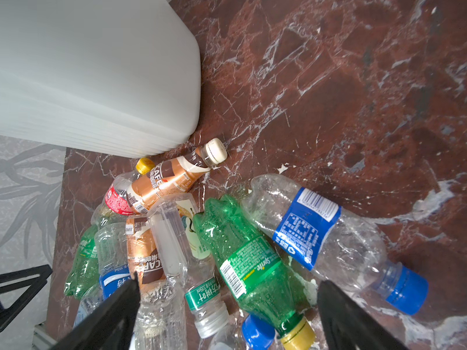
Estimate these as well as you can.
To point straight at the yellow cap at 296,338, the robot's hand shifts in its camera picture down.
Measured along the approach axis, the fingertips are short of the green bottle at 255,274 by 65 millimeters.
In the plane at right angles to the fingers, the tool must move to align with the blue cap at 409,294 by 137 millimeters to the right and 51 millimeters down.
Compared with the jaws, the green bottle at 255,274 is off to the right.
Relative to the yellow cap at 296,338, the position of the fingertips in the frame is higher.
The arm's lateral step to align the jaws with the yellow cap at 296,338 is 63 millimeters to the right.
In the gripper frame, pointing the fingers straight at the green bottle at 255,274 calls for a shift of 29 millimeters to the right and 73 millimeters down.
